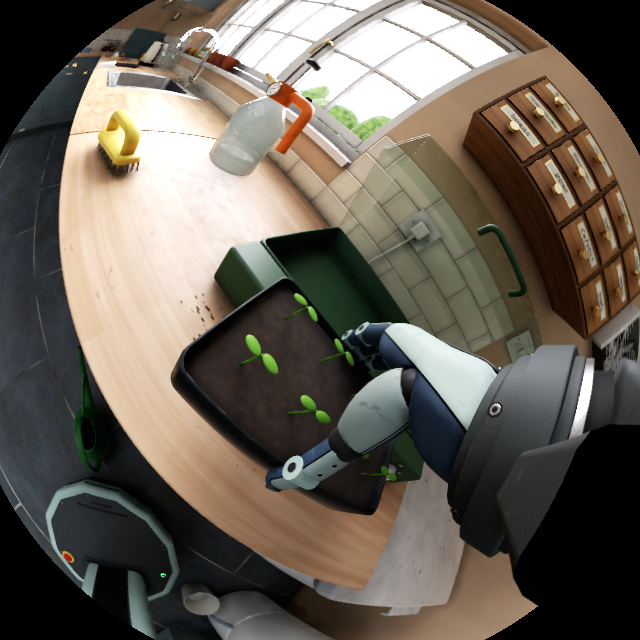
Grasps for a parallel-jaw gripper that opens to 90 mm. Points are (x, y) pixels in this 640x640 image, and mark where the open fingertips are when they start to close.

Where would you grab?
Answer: [[267, 320], [307, 315]]

